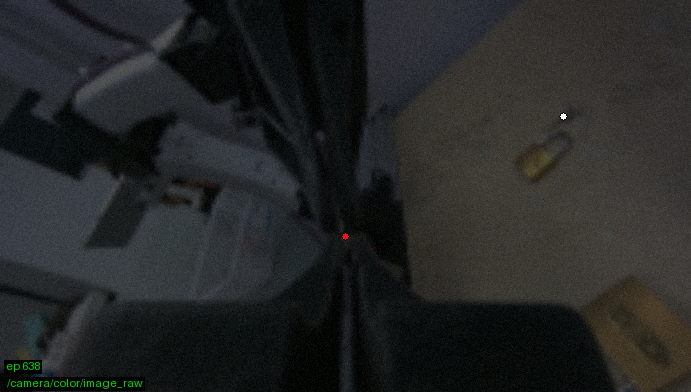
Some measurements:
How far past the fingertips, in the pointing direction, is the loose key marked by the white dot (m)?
The fingertips would draw level with the loose key marked by the white dot after a forward move of 0.232 metres.
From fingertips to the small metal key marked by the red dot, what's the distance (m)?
The separation between the fingertips and the small metal key marked by the red dot measures 0.013 metres.
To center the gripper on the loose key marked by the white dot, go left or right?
Compared with the jaws, the loose key marked by the white dot is off to the right.
